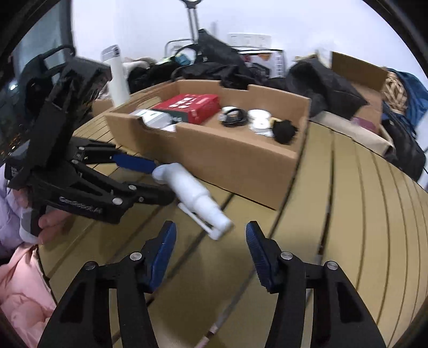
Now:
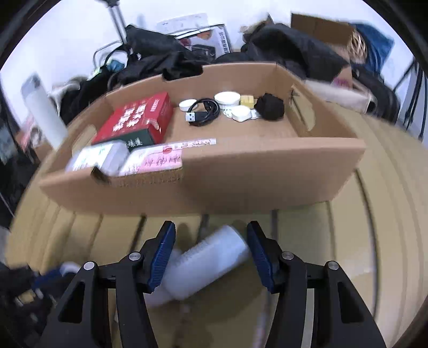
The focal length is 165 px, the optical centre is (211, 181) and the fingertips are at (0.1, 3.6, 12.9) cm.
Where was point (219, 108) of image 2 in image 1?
[247, 120]
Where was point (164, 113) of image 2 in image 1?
[207, 109]
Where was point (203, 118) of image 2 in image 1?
[230, 121]
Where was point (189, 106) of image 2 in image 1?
[227, 110]
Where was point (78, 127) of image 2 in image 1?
[146, 95]
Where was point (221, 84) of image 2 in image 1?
[258, 103]
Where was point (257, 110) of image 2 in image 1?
[272, 130]
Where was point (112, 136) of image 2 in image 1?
[166, 109]
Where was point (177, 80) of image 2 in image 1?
[228, 89]
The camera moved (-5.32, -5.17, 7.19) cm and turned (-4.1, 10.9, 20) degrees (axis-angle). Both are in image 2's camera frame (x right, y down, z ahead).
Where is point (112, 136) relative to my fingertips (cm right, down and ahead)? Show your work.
Match in image 1: (166, 109)
Lens distortion: too large to triangulate
Depth by eye ≈ 17.7 cm
Right of the camera ≈ -12.6 cm
Down from the camera ≈ -5.7 cm
Offset = (right, down, depth) - fingertips = (-12.6, -5.7, 17.7) - (0.1, 3.6, 12.9) = (-12.7, -9.3, 4.8) cm
Between the fingers? no
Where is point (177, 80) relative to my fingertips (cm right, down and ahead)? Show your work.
Match in image 1: (228, 89)
Lens distortion: too large to triangulate
Depth by eye ≈ 21.6 cm
Right of the camera ≈ -5.2 cm
Down from the camera ≈ -15.6 cm
Offset = (right, down, depth) - fingertips = (-5.2, -15.6, 21.6) - (0.1, 3.6, 12.9) = (-5.3, -19.2, 8.7) cm
Between the fingers? no
